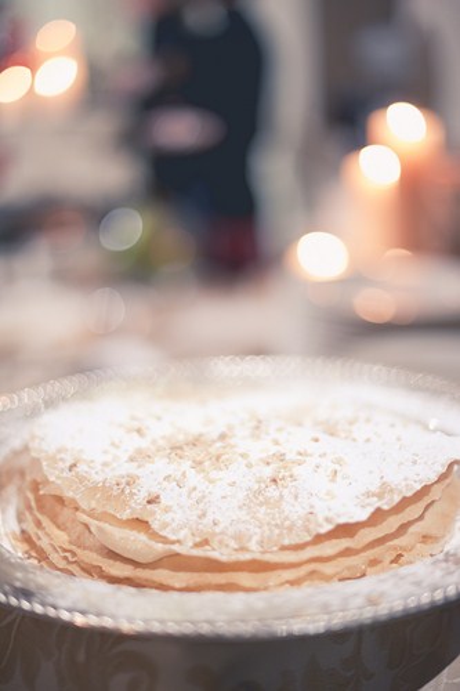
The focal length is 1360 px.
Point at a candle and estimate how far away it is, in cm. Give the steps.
Pixel: (413, 165)
Endpoints: (404, 102), (422, 249)
Size in pixels = sqrt((422 - 404)**2 + (249 - 102)**2) = 148 px
Physical size ~ 14.0 cm
Distance = focal length * physical size / size in pixels = 1360 * 14.0 / 148 = 128.6 cm
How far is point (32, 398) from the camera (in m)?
0.934
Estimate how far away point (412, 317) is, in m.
1.124
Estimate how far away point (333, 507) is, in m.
0.818
